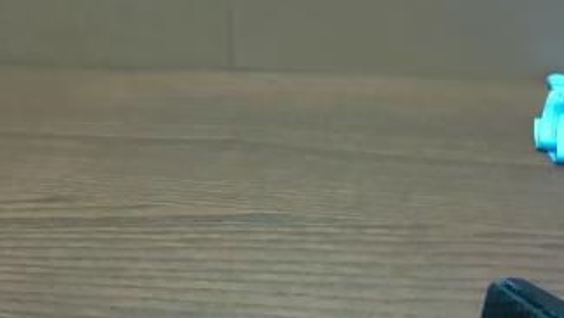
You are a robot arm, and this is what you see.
**Question:** Does the surface at 437,7 lie farther from the camera than the surface at 123,219?
**Answer:** yes

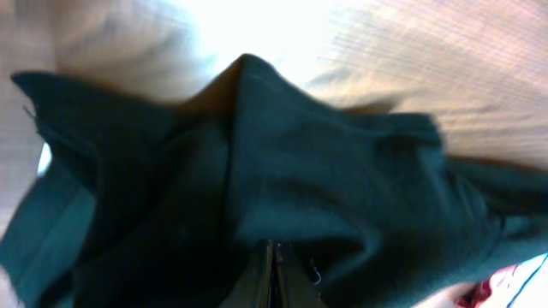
**Question:** Does the surface at 223,19 lie farther from the camera than the surface at 378,52?
**Answer:** no

